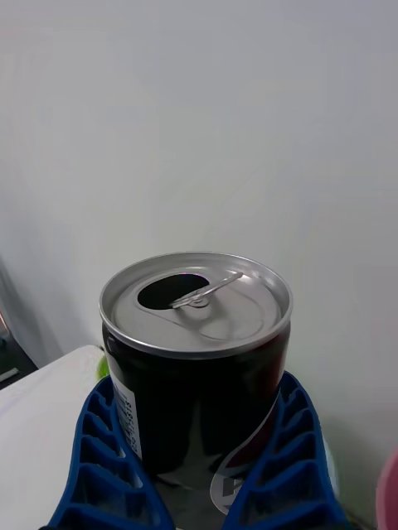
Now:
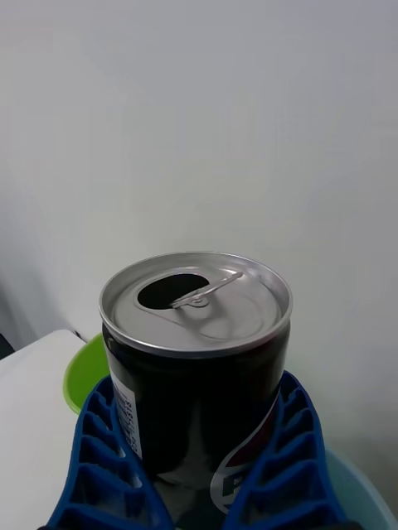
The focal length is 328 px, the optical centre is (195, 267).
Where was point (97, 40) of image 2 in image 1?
[125, 114]
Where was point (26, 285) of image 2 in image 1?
[56, 304]
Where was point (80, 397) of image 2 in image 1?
hidden
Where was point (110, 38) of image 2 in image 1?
[135, 114]
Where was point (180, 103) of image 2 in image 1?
[185, 161]
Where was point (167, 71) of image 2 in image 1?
[176, 139]
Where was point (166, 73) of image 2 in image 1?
[175, 140]
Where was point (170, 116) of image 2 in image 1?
[179, 169]
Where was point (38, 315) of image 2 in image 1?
[65, 333]
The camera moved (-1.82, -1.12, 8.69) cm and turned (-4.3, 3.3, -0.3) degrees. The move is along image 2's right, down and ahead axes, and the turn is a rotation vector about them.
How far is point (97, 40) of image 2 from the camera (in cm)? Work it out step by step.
Match in image 1: (125, 114)
Lens distortion: too large to triangulate
Estimated depth: about 29.9 cm
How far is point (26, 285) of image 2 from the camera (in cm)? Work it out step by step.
Match in image 1: (56, 304)
Lens distortion: small
Without the rotation = (56, 304) rotated by (4.3, -3.3, 0.3) degrees = (34, 279)
Parallax in x = 34 - 26 = 8 px, too small to triangulate
Estimated depth: about 97.8 cm
